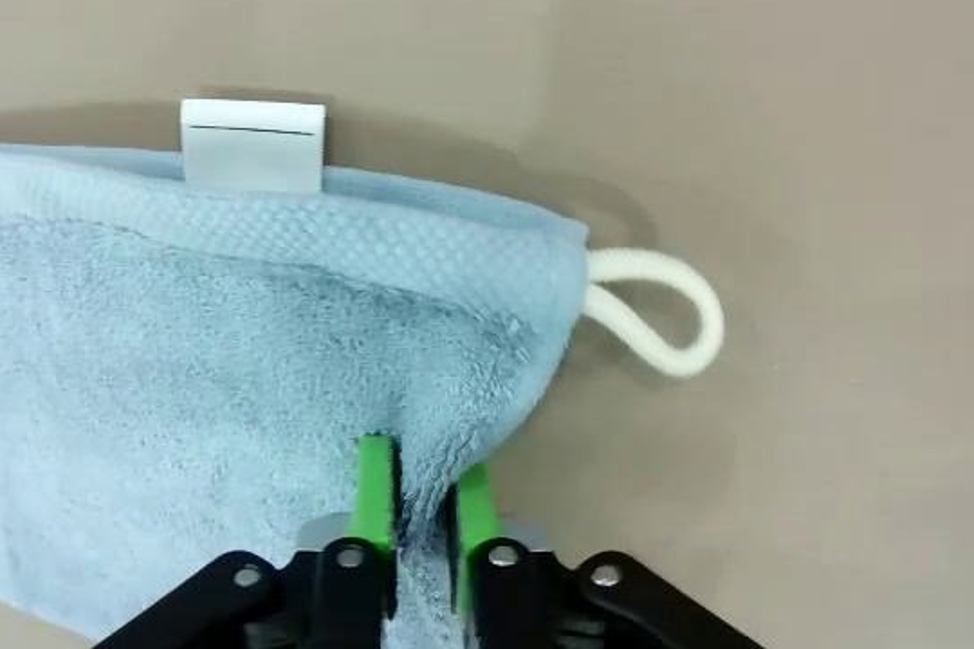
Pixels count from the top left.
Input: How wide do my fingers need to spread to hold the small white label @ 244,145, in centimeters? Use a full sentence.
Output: Side to side, the width of the small white label @ 244,145 is about 1.8 cm.
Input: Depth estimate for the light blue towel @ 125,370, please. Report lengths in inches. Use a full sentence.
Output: The distance between the lens and the light blue towel @ 125,370 is 5.5 in.
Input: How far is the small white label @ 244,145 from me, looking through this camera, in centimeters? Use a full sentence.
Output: The small white label @ 244,145 appears at a camera distance of 12.8 cm.
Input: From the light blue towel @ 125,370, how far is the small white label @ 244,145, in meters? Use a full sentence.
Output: The real-world distance between the light blue towel @ 125,370 and the small white label @ 244,145 is approximately 0.061 m.
